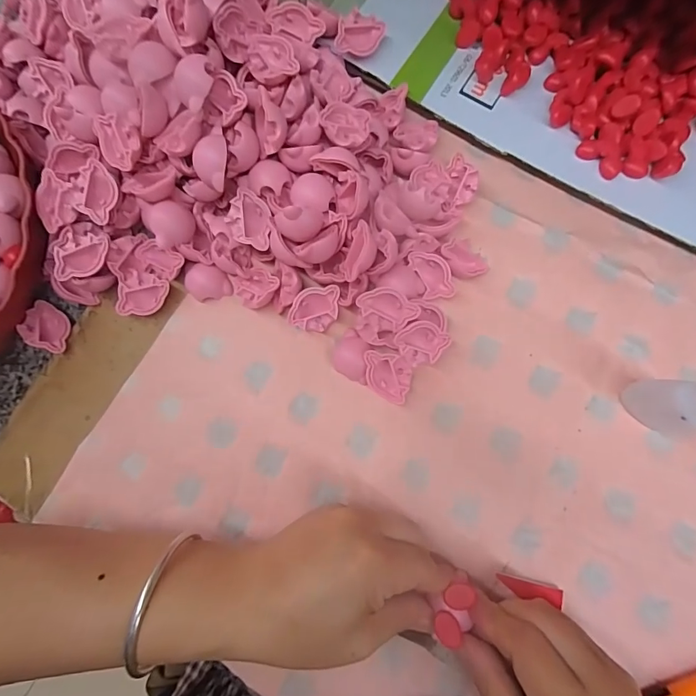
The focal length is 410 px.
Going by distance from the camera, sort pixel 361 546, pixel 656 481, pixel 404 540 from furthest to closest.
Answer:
pixel 656 481
pixel 404 540
pixel 361 546

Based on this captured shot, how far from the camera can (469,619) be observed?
0.225 meters

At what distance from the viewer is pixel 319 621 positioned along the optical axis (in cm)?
18.3

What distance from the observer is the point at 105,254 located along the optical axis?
0.267m

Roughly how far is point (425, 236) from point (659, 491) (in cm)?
21.6

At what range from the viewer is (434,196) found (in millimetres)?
279

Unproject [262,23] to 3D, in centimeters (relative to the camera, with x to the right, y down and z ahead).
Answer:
(-5.5, -21.0, 26.7)

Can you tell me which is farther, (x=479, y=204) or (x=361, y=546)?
(x=479, y=204)

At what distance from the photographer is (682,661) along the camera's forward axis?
9.34 inches

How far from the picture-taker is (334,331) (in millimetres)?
281

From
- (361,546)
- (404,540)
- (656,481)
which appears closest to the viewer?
(361,546)

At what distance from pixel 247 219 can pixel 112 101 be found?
10.5cm

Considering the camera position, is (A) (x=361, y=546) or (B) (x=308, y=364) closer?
(A) (x=361, y=546)

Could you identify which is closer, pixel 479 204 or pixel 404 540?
pixel 404 540

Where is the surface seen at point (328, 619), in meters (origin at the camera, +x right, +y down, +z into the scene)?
(-0.009, 0.120, 0.182)

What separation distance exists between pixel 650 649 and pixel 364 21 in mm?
430

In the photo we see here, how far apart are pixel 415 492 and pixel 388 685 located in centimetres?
11.1

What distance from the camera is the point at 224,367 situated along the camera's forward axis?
0.278 meters

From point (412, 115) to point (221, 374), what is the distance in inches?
9.08

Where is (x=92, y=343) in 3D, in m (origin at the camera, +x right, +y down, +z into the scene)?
(-0.176, -0.003, 0.284)

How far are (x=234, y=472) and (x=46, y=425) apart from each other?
0.130m

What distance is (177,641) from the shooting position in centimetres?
18.0

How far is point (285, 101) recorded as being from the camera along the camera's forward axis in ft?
0.826
